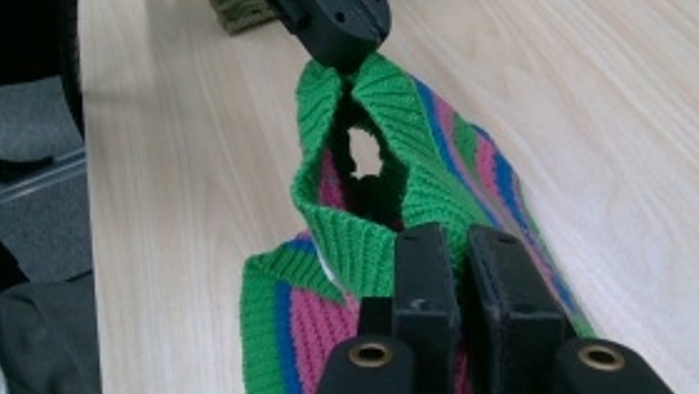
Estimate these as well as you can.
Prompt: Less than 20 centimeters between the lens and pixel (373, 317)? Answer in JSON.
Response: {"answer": true}

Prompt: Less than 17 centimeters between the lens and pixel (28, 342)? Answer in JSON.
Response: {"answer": false}

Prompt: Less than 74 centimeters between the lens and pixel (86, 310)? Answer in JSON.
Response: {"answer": true}

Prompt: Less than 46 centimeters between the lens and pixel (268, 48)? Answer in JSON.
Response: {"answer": true}

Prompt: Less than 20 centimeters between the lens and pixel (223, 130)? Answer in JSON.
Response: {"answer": false}

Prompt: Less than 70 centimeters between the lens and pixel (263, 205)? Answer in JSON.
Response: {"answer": true}

